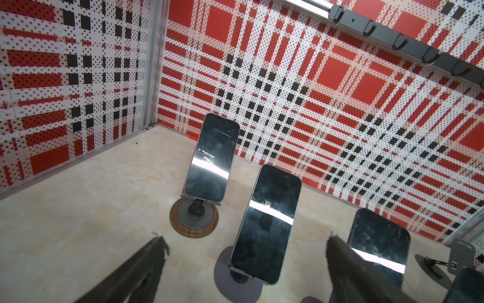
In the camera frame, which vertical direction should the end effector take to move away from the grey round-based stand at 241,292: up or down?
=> up
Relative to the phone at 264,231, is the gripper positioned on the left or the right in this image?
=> left
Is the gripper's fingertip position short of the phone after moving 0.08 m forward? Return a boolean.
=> true
